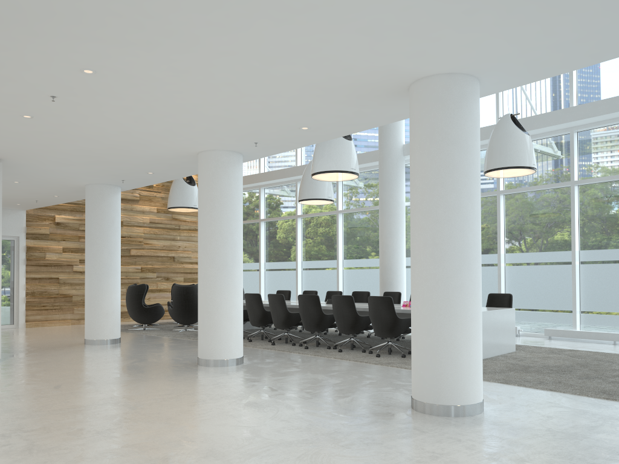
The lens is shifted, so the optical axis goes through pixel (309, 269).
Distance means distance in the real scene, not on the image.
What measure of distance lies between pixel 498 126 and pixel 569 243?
3294 millimetres

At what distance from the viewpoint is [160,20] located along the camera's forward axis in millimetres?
3856

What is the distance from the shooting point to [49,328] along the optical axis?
1375cm

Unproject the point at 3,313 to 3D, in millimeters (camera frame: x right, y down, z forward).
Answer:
(-7892, 1141, 13845)

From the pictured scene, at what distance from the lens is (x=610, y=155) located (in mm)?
10432

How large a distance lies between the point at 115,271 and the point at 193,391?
210 inches

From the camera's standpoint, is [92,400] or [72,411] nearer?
[72,411]

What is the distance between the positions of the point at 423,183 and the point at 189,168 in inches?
200

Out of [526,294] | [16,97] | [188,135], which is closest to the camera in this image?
[16,97]

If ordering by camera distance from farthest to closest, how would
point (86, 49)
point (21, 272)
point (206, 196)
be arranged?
point (21, 272), point (206, 196), point (86, 49)

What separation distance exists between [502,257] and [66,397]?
371 inches

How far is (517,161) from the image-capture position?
899cm

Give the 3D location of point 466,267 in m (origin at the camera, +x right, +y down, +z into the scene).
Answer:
(1.42, -0.02, 4.84)

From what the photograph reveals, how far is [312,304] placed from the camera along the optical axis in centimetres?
940

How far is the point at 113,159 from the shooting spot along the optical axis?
324 inches

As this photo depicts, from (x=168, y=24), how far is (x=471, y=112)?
2.72 meters

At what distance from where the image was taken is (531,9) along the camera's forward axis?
3713 millimetres

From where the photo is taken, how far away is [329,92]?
210 inches

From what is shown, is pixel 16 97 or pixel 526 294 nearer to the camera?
pixel 16 97

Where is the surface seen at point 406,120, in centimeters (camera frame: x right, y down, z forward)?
(252, -386, 1391)

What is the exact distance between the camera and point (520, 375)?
6772 mm

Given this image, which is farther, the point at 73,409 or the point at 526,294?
the point at 526,294

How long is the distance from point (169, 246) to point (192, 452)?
13.9 meters
